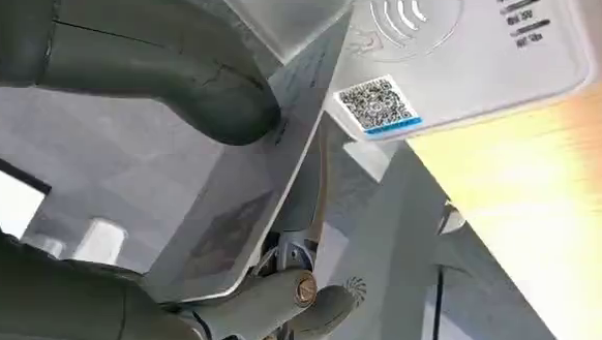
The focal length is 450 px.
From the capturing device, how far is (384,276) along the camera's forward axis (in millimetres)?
1124

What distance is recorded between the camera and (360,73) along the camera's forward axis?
15.0 cm

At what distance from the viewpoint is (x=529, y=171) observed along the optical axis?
0.220 metres

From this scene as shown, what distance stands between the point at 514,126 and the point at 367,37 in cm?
9.5

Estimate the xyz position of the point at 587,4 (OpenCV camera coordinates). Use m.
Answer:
(0.070, -0.041, 0.119)

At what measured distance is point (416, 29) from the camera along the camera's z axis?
0.132 meters

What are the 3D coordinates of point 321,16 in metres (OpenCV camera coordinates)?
(0.006, -0.045, 0.135)

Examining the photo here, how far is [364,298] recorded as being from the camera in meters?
1.126

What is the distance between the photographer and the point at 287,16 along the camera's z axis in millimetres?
137

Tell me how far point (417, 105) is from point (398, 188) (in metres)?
1.098

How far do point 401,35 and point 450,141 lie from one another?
93 mm

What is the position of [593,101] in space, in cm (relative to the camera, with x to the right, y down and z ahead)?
(10.9, -2.5, 17.9)

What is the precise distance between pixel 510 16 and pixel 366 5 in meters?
0.037

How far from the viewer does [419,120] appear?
16.3 centimetres

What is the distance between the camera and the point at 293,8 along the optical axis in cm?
13.4

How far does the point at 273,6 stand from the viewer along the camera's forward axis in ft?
0.443

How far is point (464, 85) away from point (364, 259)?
1.083 m
